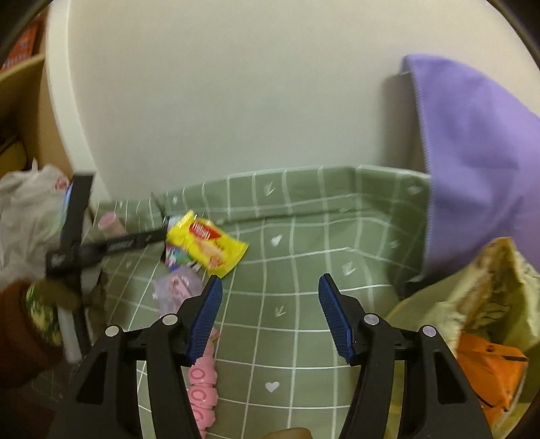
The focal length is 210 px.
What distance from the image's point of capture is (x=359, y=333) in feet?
0.23

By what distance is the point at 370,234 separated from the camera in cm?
25.4

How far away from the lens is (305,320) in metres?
0.23

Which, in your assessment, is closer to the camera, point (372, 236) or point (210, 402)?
point (210, 402)

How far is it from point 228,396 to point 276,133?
33.3cm

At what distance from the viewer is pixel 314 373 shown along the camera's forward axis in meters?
0.18

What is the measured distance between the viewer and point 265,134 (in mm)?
274

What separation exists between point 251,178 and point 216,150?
0.08 m

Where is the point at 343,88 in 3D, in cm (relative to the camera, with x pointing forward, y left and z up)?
(21.2, -9.3, 17.6)

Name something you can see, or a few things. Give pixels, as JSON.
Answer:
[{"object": "purple cushion", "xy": [473, 152]}]

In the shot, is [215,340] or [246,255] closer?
[215,340]

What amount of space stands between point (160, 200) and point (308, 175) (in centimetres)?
29.0

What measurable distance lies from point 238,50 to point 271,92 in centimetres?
7.7

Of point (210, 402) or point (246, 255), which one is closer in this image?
point (210, 402)

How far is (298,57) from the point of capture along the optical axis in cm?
19.4

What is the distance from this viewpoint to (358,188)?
9.41 inches

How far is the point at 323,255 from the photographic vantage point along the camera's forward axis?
0.801 ft

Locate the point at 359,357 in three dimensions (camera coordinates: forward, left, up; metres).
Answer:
(0.061, -0.033, -0.048)
